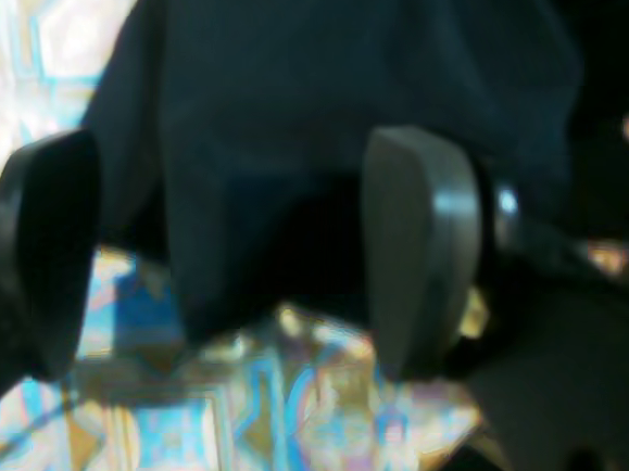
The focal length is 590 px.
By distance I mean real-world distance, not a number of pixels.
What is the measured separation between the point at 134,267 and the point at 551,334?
0.180 metres

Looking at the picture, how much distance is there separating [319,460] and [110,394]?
0.090 metres

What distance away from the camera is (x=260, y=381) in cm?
24.2

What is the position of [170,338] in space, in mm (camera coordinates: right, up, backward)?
(-59, -41, -234)

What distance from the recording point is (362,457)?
9.93 inches

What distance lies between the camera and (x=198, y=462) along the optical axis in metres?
0.243

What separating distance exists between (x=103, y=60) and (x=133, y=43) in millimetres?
27

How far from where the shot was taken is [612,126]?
0.231 metres

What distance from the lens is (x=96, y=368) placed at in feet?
0.761

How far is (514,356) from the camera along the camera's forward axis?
8.7 cm

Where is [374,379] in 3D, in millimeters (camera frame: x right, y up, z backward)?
(23, -58, -249)

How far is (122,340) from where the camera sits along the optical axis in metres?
0.232

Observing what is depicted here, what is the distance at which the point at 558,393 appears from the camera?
7.9 cm

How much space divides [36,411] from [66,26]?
0.153m

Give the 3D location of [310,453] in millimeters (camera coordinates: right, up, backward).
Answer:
(-3, -89, -249)

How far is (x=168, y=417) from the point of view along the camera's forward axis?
239 millimetres
